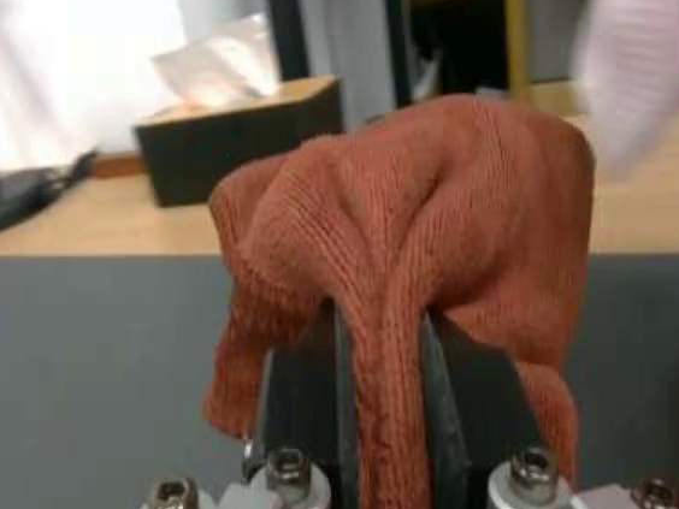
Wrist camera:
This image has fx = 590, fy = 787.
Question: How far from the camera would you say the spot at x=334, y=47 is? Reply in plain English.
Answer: The camera is separated from the spot at x=334, y=47 by 103.5 centimetres.

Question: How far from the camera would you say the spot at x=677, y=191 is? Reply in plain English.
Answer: The camera is separated from the spot at x=677, y=191 by 48.0 centimetres.

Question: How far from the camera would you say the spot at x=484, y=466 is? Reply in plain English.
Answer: The camera is separated from the spot at x=484, y=466 by 9.0 centimetres.

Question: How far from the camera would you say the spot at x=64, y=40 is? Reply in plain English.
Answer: The camera is separated from the spot at x=64, y=40 by 90.6 centimetres.

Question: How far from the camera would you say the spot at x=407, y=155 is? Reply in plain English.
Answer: The camera is separated from the spot at x=407, y=155 by 14.5 centimetres.

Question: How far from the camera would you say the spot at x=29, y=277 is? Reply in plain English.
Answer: The camera is separated from the spot at x=29, y=277 by 64.3 centimetres.

